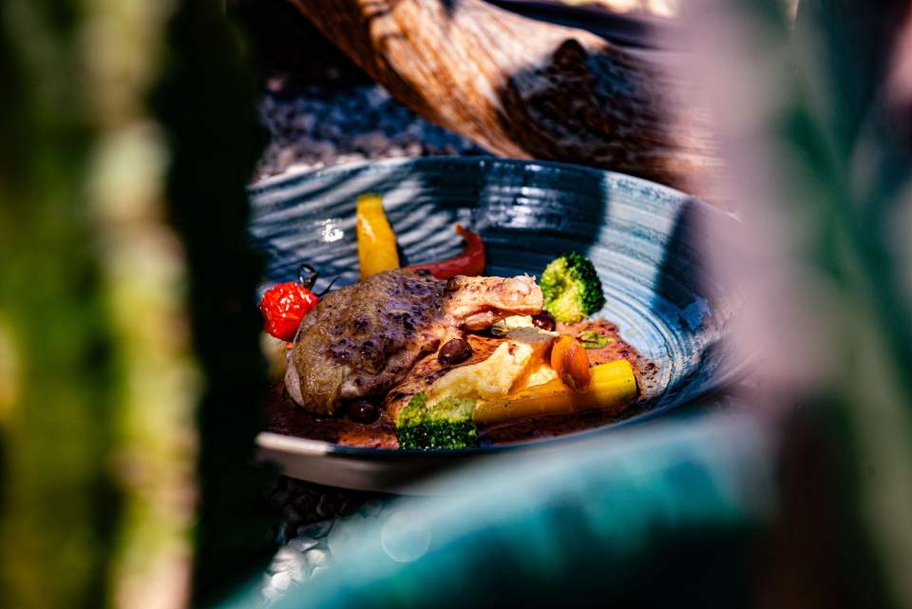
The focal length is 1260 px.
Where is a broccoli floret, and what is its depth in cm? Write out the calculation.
Position in the image: (437, 424)
Endpoints: (396, 426), (474, 422)
Size in the image = √((474 - 396)² + (426 - 422)²) = 78 px
Real size ≈ 3.6 cm
Distance from the camera = focal length × real size / size in the image = 1260 × 3.6 / 78 = 58.2 cm
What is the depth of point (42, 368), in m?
0.317
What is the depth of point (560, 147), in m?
0.863
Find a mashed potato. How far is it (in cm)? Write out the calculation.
Position in the image: (501, 368)
Endpoints: (428, 401), (553, 339)
Size in the image = √((553 - 428)² + (401 - 339)²) = 140 px
Real size ≈ 6.9 cm
Distance from the camera = focal length × real size / size in the image = 1260 × 6.9 / 140 = 62.1 cm
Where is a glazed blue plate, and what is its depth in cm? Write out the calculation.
Position in the image: (516, 245)
Endpoints: (265, 256), (736, 298)
Size in the image = √((736 - 265)² + (298 - 256)²) = 473 px
Real size ≈ 28.3 cm
Distance from the camera = focal length × real size / size in the image = 1260 × 28.3 / 473 = 75.4 cm
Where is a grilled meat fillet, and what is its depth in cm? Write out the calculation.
Position in the image: (391, 330)
Endpoints: (285, 373), (526, 276)
Size in the image = √((526 - 285)² + (373 - 276)²) = 260 px
Real size ≈ 13.5 cm
Distance from the camera = focal length × real size / size in the image = 1260 × 13.5 / 260 = 65.4 cm
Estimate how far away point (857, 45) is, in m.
0.283
